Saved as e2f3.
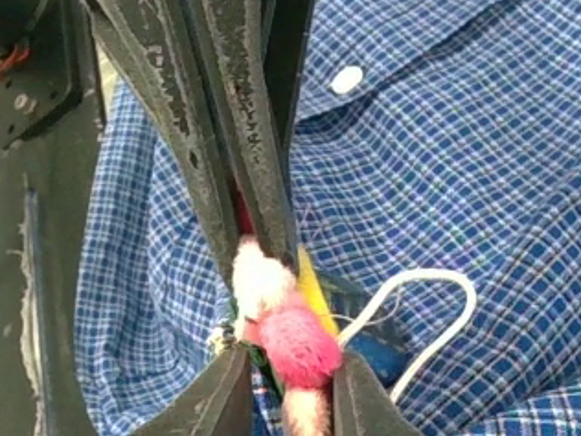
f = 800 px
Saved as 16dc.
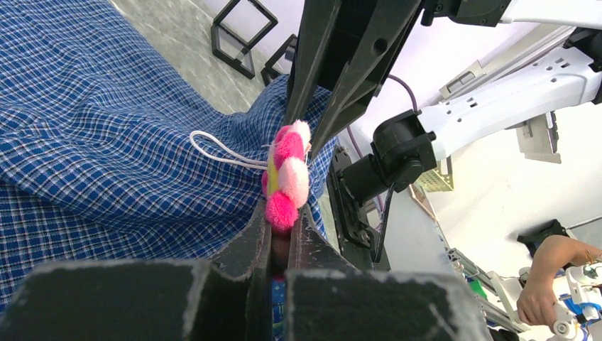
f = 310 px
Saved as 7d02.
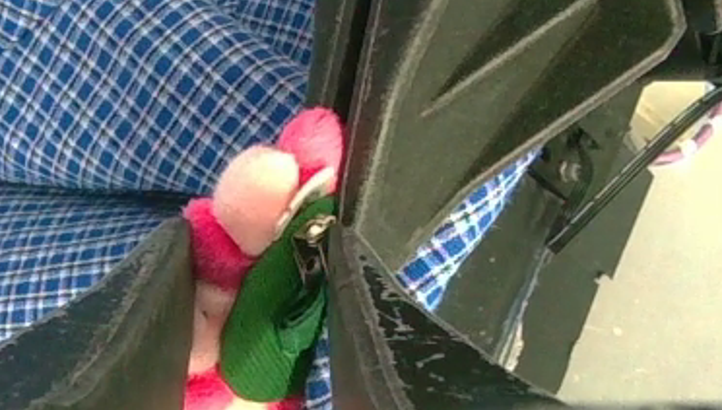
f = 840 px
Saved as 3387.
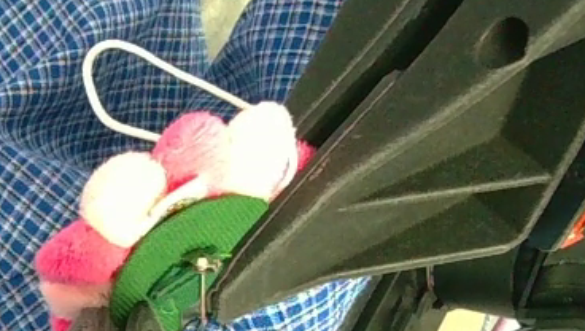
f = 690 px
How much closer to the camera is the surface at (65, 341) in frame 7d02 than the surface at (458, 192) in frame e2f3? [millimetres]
193 millimeters
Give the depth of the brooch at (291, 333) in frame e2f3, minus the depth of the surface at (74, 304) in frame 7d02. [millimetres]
34 millimeters
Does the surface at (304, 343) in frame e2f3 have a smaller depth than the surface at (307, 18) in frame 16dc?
Yes
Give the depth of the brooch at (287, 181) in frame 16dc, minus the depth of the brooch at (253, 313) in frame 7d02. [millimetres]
-36 millimeters
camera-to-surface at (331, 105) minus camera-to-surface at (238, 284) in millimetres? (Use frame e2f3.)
Around 177 millimeters
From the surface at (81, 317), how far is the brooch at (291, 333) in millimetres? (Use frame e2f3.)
Around 251 millimeters
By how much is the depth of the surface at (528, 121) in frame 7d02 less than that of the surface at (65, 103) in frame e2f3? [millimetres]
326 millimeters
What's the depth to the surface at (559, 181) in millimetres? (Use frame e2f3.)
Around 268 millimeters
